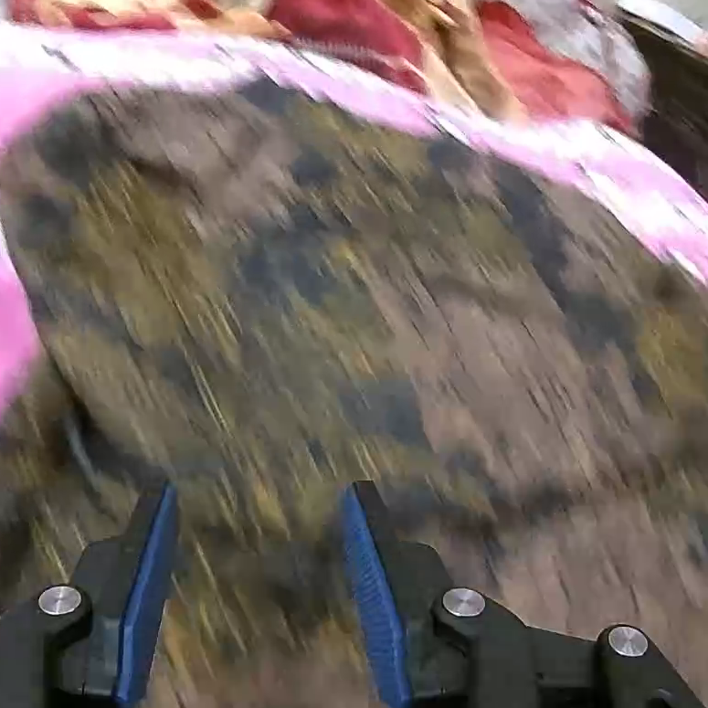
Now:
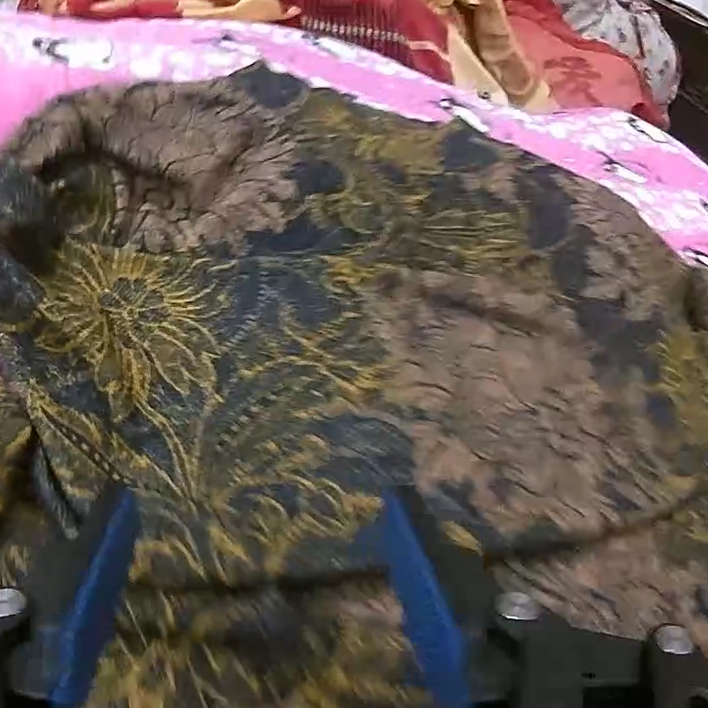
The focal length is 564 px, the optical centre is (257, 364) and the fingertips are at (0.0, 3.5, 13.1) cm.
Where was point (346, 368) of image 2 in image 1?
[357, 343]
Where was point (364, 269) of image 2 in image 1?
[367, 257]
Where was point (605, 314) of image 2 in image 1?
[587, 303]
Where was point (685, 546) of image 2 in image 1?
[676, 502]
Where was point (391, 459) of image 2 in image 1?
[404, 424]
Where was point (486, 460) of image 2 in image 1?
[488, 426]
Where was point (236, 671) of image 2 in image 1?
[276, 621]
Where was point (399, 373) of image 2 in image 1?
[405, 348]
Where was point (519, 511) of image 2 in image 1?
[521, 468]
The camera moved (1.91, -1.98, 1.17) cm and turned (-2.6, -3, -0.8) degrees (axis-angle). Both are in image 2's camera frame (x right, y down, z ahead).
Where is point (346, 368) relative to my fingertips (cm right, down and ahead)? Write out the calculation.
In image 1: (357, 343)
Lens distortion: small
Without the rotation = (357, 343) rotated by (2.6, 3, 0.8) degrees = (389, 319)
Disparity in y = 319 - 368 = -49 px
Pixels from centre = 319 - 364 = -45 px
Depth = (focal length · move down - pixels from centre · move ahead) / disparity = (564 · (-1.98) - (-45) · 1.17) / (-49) = (-1116.72 - (-52.65)) / (-49) = -1064.07 / (-49) = 21.7 cm
Right of the camera = (x - centre x) · depth / focal length = (346 - 257) · 21.7 / 564 = 3.4 cm
Down from the camera = (y - centre y) · depth / focal length = (368 - 364) · 21.7 / 564 = 0.2 cm
From the fingertips = (right, down, depth) - fingertips = (3.4, 0.2, 21.7) - (0.0, 3.5, 13.1) = (3.4, -3.3, 8.6) cm
If I closed now, would that point be between the fingertips? no
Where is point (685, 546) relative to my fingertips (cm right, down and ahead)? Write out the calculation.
In image 1: (676, 502)
Lens distortion: too large to triangulate
Depth by eye ≈ 19.3 cm
Right of the camera ≈ 19.6 cm
Down from the camera ≈ 8.4 cm
From the fingertips = (right, down, depth) - fingertips = (19.6, 8.4, 19.3) - (0.0, 3.5, 13.1) = (19.6, 4.9, 6.2) cm
If I closed now, would that point be between the fingertips? no
